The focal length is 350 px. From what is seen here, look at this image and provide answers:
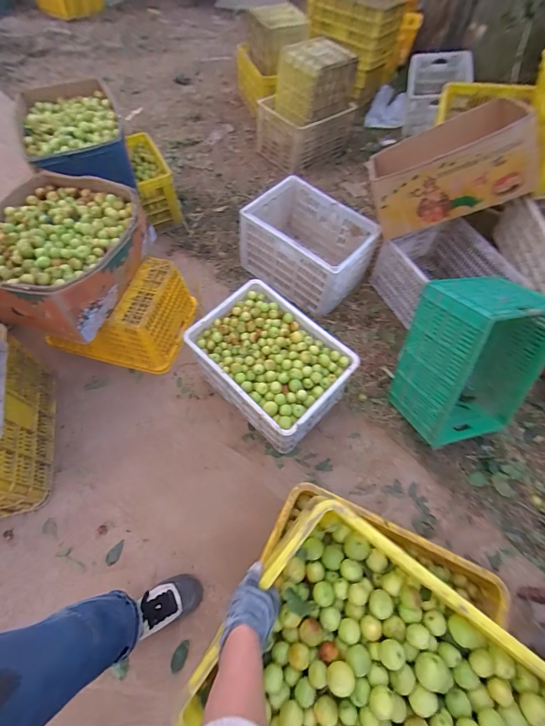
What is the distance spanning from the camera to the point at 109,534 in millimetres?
1105

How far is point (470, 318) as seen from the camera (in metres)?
0.959

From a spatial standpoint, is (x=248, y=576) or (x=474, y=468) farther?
(x=474, y=468)

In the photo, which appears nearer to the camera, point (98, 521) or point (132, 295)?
point (98, 521)

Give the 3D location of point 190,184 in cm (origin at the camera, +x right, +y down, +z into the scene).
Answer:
(-50.9, -111.6, 215.4)

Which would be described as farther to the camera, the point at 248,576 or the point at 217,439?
the point at 217,439

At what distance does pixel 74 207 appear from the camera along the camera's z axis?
1144 mm

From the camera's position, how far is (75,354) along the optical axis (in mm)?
1429

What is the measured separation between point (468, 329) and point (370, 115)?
2.002m

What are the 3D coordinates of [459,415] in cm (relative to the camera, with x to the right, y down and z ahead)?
(69.1, 19.2, 127.4)

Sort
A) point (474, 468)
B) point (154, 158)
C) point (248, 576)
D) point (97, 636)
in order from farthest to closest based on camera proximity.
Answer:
point (154, 158), point (474, 468), point (97, 636), point (248, 576)

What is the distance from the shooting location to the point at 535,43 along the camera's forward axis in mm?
1506

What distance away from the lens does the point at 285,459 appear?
47.71 inches

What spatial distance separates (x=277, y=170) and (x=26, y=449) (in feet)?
6.704

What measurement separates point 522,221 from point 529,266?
0.181 m

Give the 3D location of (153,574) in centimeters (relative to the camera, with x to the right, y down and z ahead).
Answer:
(-36.6, 64.9, 106.0)

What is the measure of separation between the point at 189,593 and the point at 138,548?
0.728 feet

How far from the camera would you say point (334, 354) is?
3.624 ft

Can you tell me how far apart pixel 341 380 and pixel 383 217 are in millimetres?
681

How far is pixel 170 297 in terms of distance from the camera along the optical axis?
129.5 centimetres

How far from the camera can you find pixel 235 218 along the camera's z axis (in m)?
1.857

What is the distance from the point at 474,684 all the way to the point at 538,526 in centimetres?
94.2

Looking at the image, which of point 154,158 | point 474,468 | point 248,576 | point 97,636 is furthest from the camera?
point 154,158
